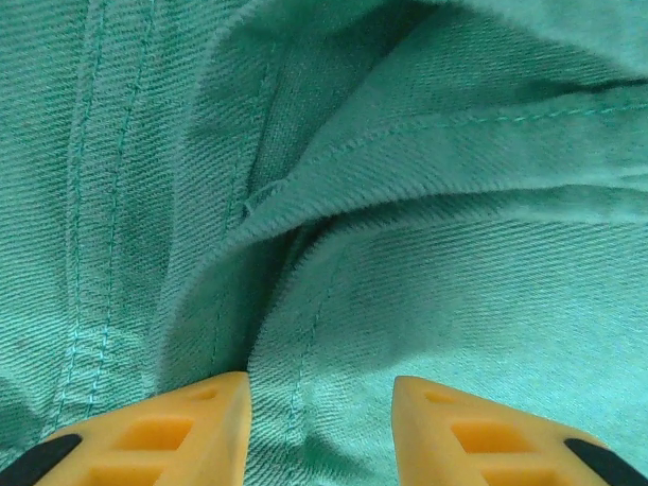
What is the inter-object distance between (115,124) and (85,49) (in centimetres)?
1.4

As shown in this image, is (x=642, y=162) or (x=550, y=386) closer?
(x=642, y=162)

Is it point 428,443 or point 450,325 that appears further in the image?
point 450,325

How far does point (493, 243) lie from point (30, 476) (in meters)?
0.090

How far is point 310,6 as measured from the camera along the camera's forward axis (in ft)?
0.234

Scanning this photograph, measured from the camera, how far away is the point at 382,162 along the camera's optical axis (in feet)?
0.233

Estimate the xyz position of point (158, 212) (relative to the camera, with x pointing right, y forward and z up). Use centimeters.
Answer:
(-3.6, 9.1, 0.7)

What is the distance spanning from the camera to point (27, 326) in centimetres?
9.9

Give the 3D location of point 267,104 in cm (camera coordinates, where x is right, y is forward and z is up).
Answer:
(-1.1, 8.2, 2.7)

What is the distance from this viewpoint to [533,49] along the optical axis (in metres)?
0.075

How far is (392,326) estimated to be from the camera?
97 mm

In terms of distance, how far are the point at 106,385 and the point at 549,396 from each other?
0.378ft

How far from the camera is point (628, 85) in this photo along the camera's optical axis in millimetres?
77

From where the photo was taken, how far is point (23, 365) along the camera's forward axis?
102 mm

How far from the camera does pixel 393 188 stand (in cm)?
6.9

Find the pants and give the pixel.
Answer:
(413, 197)
